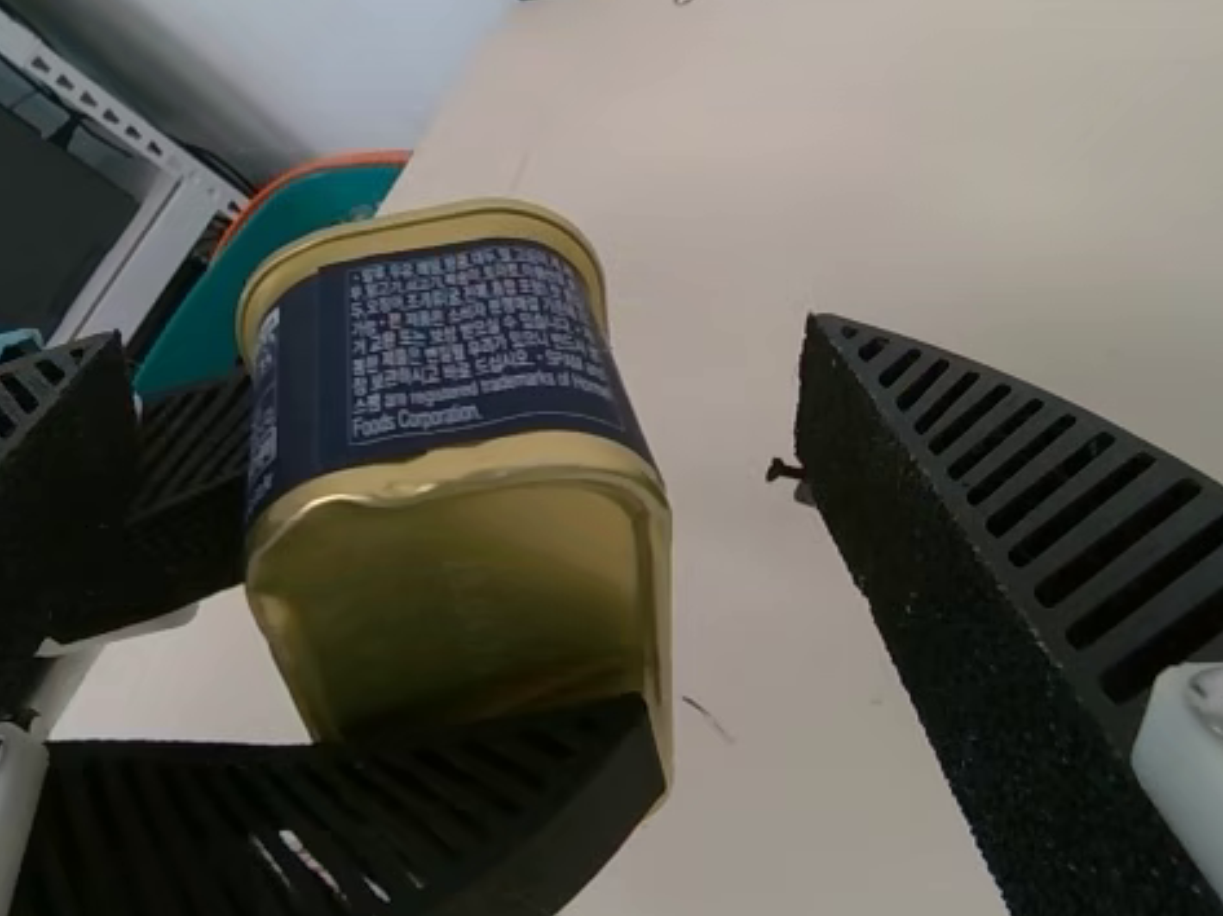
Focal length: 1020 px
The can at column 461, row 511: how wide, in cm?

I'd put it at 5.0 centimetres.

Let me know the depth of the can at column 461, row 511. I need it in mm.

It's 116 millimetres away.

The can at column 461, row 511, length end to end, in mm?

72 millimetres or so.

